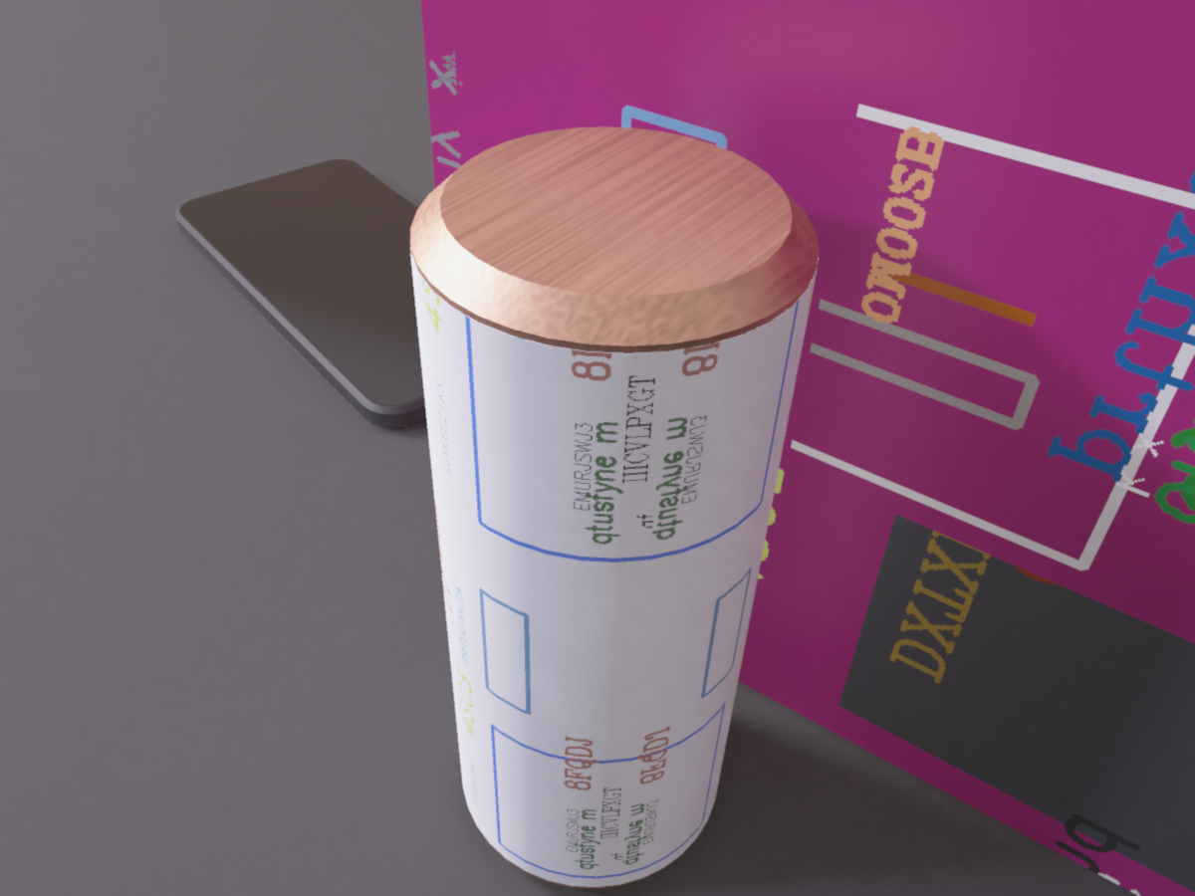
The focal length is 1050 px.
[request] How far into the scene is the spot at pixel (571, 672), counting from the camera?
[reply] 15.6 cm
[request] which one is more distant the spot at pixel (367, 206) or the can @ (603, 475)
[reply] the spot at pixel (367, 206)
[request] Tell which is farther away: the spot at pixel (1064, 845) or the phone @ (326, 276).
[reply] the phone @ (326, 276)
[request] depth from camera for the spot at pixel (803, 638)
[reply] 22.0 cm
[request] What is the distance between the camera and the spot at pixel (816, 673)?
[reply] 22.4 cm
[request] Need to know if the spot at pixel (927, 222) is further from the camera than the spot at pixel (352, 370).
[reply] no
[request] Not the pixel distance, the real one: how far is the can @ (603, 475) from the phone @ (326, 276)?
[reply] 24.9 cm
